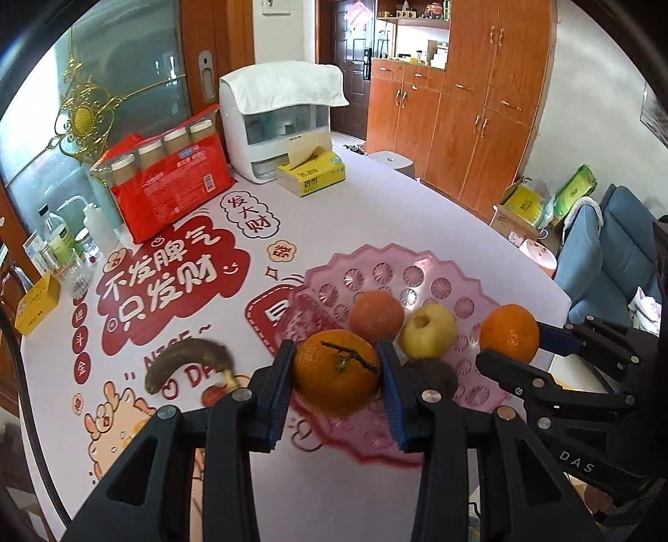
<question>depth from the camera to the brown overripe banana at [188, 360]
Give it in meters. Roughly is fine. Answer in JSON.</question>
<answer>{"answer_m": 0.28}</answer>
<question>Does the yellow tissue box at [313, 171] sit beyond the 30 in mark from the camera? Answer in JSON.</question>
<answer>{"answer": false}</answer>
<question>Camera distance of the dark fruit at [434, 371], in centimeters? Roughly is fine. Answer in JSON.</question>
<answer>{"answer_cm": 24}</answer>
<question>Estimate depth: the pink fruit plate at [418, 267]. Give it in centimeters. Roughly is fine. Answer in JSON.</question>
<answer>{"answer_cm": 34}</answer>
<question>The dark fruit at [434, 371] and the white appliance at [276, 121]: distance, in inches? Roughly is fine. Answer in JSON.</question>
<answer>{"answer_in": 23}</answer>
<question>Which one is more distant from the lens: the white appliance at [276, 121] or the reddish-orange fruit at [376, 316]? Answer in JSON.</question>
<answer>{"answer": "white appliance"}</answer>
